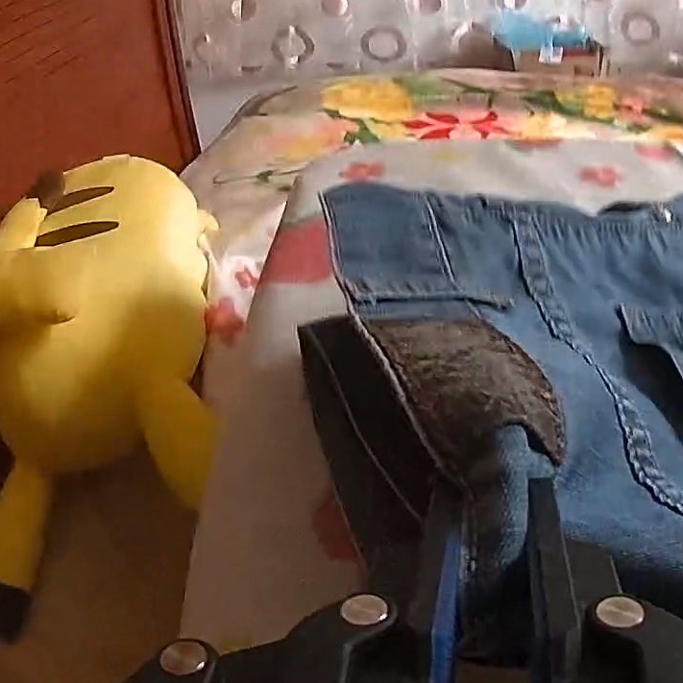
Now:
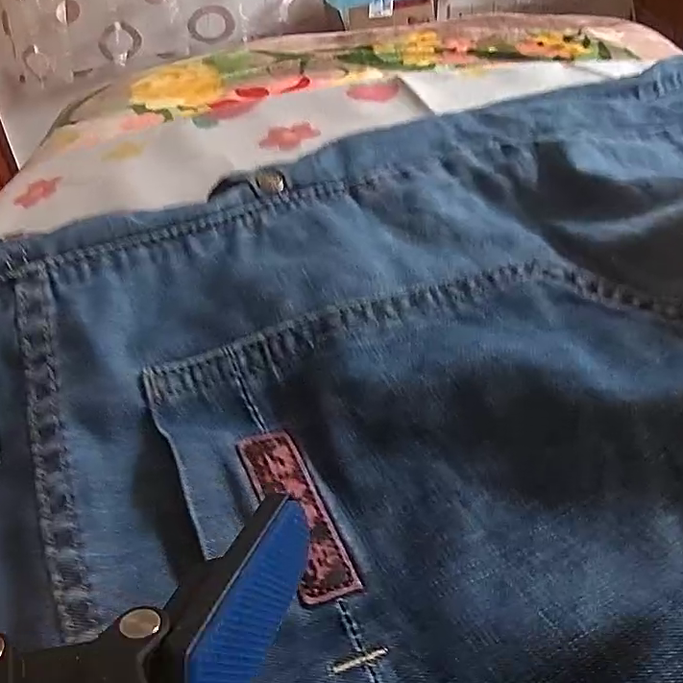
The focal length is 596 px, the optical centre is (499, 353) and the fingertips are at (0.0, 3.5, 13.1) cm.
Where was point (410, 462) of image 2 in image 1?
out of view
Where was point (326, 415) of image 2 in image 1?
out of view
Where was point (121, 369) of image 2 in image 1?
[596, 299]
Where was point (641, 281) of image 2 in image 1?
out of view
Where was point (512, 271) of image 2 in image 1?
out of view
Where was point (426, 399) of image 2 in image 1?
out of view
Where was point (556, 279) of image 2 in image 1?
out of view
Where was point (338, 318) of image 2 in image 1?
out of view
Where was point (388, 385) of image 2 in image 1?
out of view
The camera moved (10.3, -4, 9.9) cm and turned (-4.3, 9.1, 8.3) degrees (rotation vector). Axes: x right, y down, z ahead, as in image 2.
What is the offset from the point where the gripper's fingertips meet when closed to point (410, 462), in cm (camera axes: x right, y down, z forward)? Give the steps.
Same point in image 1: out of view, so can't triangulate
Depth ≈ 13.8 cm
Right of the camera = (x - centre x) × depth / focal length = (410 - 499) × 13.8 / 596 = -2.1 cm
Down from the camera = (y - centre y) × depth / focal length = (462 - 353) × 13.8 / 596 = 2.5 cm
Offset = (right, down, depth) - fingertips = (-2.1, 2.5, 13.8) - (0.0, 3.5, 13.1) = (-2.1, -1.0, 0.7) cm
Between the fingers? maybe
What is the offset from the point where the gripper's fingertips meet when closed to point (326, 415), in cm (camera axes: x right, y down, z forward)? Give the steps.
Same point in image 1: out of view, so can't triangulate
Depth ≈ 14.1 cm
Right of the camera = (x - centre x) × depth / focal length = (326 - 499) × 14.1 / 596 = -4.1 cm
Down from the camera = (y - centre y) × depth / focal length = (415 - 353) × 14.1 / 596 = 1.5 cm
Offset = (right, down, depth) - fingertips = (-4.1, 1.5, 14.1) - (0.0, 3.5, 13.1) = (-4.1, -2.0, 1.0) cm
Between the fingers? no
